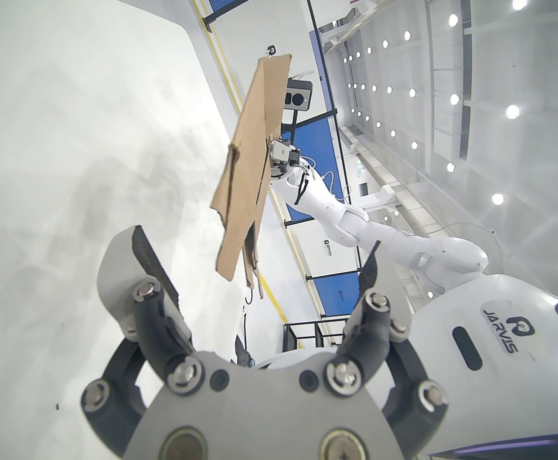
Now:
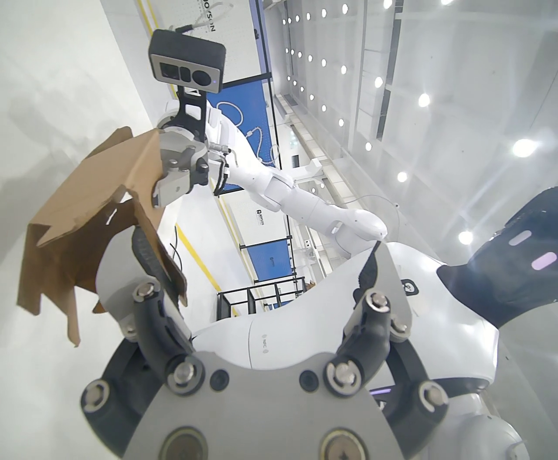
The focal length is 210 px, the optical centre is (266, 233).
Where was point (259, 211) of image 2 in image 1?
[326, 241]
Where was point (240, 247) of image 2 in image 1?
[307, 278]
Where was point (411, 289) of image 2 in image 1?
[526, 328]
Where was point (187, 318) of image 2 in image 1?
[252, 345]
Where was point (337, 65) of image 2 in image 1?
[404, 90]
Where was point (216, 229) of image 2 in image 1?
[283, 259]
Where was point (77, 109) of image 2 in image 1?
[193, 161]
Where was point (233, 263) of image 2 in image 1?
[300, 294]
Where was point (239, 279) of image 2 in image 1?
[306, 311]
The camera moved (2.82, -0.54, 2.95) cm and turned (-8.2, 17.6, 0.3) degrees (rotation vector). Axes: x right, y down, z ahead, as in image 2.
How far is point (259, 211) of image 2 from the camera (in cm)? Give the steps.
In image 1: (326, 241)
Lens distortion: small
With the camera's turn undone = (326, 241) rotated by (8.2, -17.6, -0.3) degrees = (260, 211)
Disparity in x = 260 - 259 = 1 px, too small to triangulate
Depth by eye ≈ 384.3 cm
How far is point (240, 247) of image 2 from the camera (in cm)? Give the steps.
In image 1: (307, 278)
Lens distortion: small
With the camera's turn undone = (307, 278) rotated by (8.2, -17.6, -0.3) degrees = (242, 247)
Disparity in x = 242 - 240 = 2 px, too small to triangulate
Depth by eye ≈ 411.4 cm
